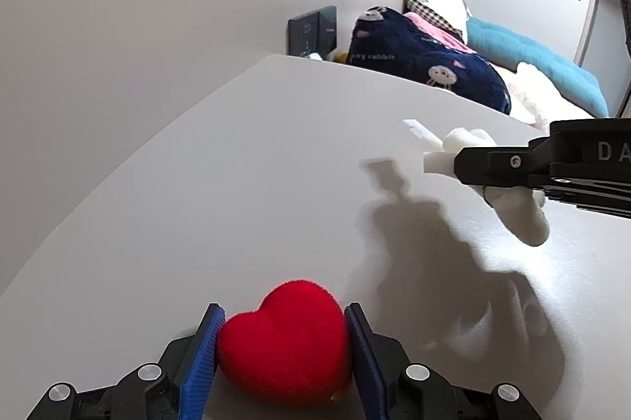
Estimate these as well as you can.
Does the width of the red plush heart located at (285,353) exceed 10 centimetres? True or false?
false
